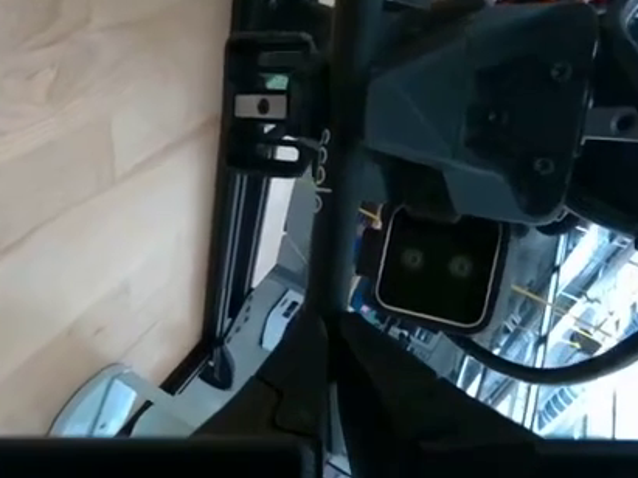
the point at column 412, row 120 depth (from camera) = 11 centimeters.
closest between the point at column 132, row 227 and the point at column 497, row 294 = The point at column 497, row 294.
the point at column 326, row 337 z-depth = 9 centimeters.
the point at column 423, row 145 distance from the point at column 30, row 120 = 20 centimeters.
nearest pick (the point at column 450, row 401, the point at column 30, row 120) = The point at column 450, row 401.
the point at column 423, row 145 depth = 12 centimeters.
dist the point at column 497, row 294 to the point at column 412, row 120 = 11 centimeters.
